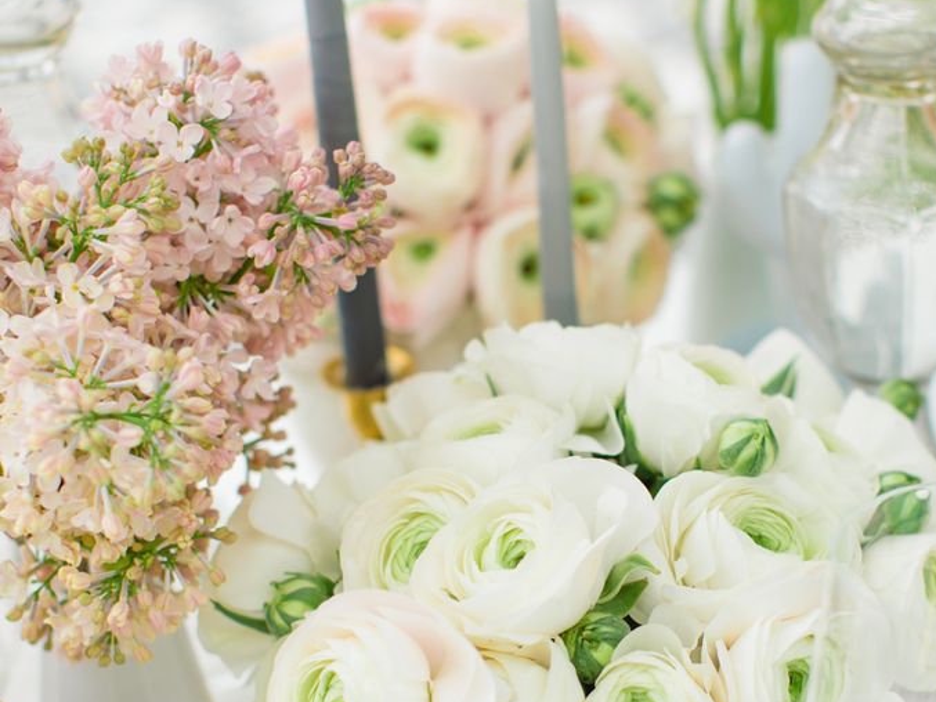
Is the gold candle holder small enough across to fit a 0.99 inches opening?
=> No.
